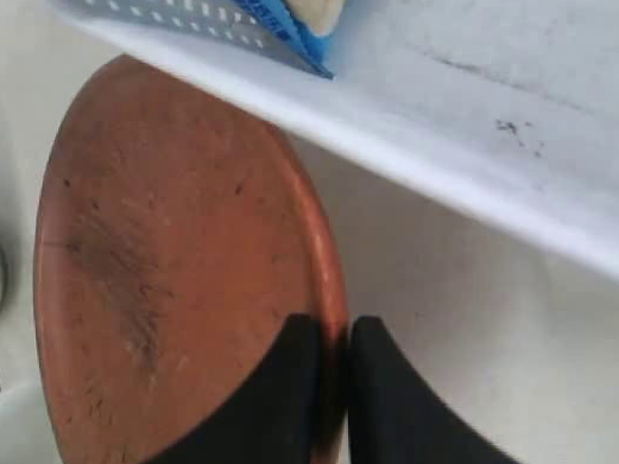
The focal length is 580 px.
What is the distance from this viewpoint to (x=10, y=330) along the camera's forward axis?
12.43 inches

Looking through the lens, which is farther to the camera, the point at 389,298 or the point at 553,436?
the point at 389,298

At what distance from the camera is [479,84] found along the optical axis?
7.02 inches

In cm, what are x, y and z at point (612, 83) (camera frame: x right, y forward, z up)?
(8.4, 16.1, 4.1)

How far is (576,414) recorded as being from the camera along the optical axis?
0.174 metres

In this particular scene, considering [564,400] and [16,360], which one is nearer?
[564,400]

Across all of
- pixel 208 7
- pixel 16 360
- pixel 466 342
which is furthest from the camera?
pixel 16 360

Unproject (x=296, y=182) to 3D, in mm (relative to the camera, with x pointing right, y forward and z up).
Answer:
(-3, 128, 11)

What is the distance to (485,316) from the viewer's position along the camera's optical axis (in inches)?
7.31

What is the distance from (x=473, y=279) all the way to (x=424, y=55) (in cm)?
7.4

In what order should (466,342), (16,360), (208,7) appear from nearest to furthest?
(208,7) < (466,342) < (16,360)

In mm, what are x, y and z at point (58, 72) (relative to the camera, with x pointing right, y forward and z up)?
(-120, 283, 77)

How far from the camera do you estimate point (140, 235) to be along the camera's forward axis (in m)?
0.179

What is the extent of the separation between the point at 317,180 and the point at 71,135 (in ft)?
0.274

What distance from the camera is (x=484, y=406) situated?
0.188 m

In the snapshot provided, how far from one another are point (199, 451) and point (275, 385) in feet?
0.067

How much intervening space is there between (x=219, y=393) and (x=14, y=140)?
21.5 cm

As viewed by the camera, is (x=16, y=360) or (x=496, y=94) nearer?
(x=496, y=94)

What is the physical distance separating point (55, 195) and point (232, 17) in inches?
3.38

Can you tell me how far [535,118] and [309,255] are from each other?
9.1 centimetres

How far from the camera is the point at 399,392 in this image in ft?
0.283

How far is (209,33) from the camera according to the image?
164 mm

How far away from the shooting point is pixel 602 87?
0.162m
